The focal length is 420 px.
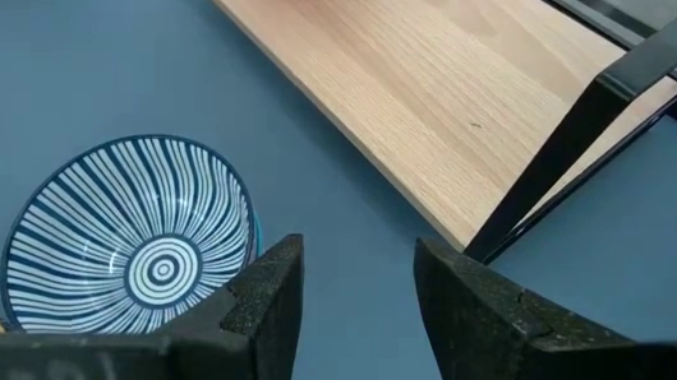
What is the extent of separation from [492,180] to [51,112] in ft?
1.199

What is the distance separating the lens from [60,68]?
1.249 feet

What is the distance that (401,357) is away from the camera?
0.248 m

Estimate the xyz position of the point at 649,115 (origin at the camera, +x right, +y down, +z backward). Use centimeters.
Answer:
(20.0, -4.8, -27.1)

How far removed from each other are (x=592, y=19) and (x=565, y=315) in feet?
1.283

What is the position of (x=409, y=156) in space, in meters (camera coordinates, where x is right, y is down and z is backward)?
(0.045, -0.022, -0.265)

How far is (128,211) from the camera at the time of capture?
0.789 feet

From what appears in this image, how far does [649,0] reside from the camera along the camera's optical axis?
38.4 centimetres

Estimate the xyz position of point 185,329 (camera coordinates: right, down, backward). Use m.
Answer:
(-0.022, 0.020, -0.059)

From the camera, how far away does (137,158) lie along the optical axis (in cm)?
23.3

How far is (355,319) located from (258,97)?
0.666 ft

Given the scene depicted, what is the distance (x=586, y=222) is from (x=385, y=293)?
0.493 feet

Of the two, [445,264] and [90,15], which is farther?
[90,15]

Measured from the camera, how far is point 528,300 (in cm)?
7.1

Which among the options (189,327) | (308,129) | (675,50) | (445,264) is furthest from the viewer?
(308,129)

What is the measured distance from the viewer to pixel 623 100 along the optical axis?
0.107 meters

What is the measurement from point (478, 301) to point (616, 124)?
0.843 feet

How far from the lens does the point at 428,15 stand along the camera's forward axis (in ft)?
1.088

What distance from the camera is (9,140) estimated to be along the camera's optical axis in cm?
33.7

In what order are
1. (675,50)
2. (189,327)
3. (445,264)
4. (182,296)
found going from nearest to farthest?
(189,327), (445,264), (675,50), (182,296)

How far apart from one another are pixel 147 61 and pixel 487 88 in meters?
0.303

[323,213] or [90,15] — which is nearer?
[323,213]

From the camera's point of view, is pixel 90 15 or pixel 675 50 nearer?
pixel 675 50
